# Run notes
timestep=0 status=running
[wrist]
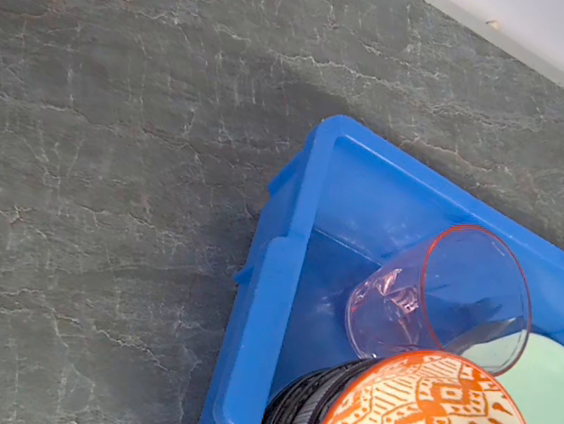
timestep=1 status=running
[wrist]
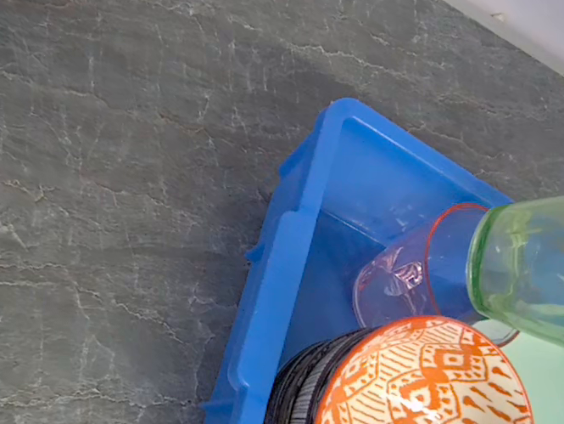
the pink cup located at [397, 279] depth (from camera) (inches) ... 14.0
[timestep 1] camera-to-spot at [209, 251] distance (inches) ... 14.9
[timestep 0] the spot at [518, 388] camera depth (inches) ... 16.1
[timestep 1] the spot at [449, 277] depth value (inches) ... 12.8
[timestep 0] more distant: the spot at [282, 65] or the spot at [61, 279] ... spot at [282, 65]
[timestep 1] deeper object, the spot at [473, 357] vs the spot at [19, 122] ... spot at [19, 122]
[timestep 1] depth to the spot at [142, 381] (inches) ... 13.1
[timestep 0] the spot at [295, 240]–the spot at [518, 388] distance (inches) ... 9.1
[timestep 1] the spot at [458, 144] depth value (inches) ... 20.4
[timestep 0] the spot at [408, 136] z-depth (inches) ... 19.0
